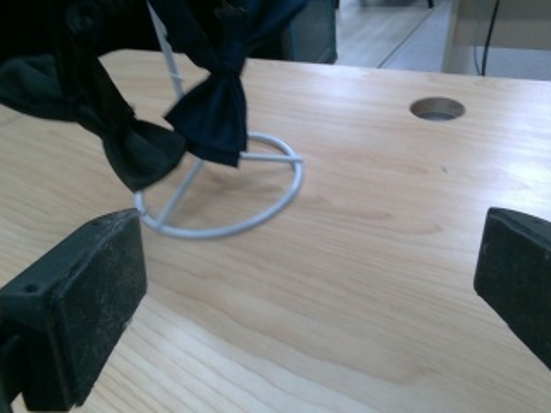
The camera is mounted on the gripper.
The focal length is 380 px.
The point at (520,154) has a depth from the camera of 28 centimetres.
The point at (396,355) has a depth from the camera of 18 centimetres.
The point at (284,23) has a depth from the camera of 21 centimetres.
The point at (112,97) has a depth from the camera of 19 centimetres.
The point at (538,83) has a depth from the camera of 37 centimetres.
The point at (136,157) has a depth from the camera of 20 centimetres.
